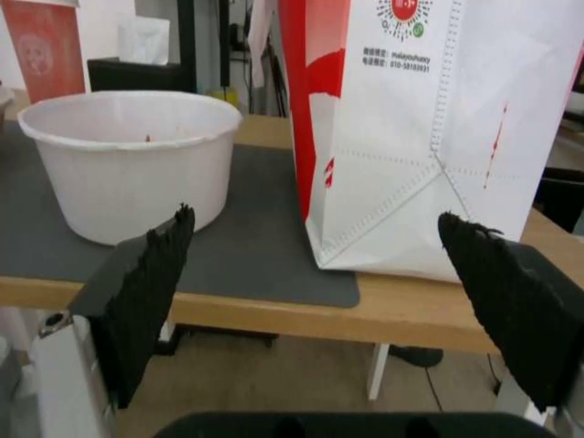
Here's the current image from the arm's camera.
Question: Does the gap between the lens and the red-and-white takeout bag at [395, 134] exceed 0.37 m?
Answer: no

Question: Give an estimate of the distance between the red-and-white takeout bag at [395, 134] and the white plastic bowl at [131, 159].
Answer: 24 cm

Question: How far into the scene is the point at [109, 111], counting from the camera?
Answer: 42 cm

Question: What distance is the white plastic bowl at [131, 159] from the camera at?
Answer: 27 cm

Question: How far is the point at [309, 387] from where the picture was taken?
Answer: 113 cm

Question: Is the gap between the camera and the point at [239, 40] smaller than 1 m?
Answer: no

